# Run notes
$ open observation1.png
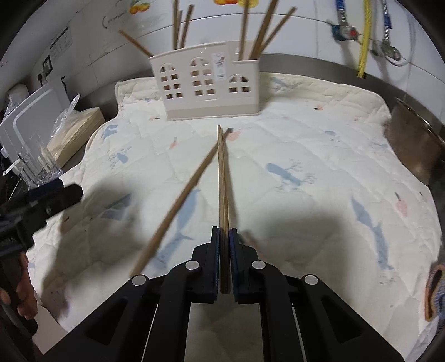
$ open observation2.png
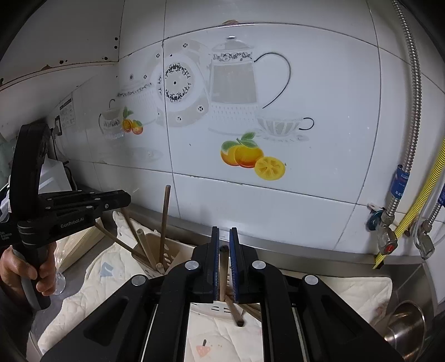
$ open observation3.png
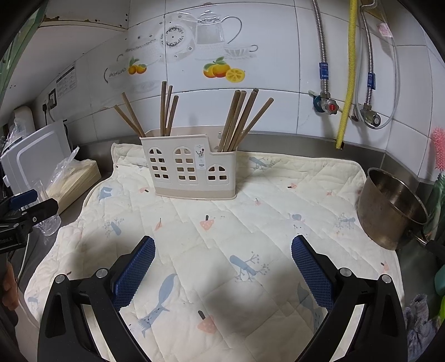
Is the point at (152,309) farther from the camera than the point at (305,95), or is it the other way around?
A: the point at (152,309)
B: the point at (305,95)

B: the point at (305,95)

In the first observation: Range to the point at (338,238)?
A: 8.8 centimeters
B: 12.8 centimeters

B: 12.8 centimeters

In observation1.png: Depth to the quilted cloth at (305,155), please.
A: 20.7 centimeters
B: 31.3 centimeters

A: 20.7 centimeters

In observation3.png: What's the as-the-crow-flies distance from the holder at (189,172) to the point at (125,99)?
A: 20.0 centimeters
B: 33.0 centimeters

A: 20.0 centimeters

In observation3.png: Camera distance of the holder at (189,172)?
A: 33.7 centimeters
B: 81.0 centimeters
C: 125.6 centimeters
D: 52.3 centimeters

A: 33.7 centimeters

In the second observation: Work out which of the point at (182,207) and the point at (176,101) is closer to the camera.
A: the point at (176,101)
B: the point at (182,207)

A: the point at (176,101)

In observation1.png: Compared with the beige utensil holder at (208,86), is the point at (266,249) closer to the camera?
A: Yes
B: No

A: Yes

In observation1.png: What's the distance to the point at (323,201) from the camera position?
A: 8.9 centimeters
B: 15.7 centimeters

B: 15.7 centimeters

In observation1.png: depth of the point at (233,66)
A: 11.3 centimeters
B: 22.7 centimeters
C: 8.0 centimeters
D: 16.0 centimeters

B: 22.7 centimeters

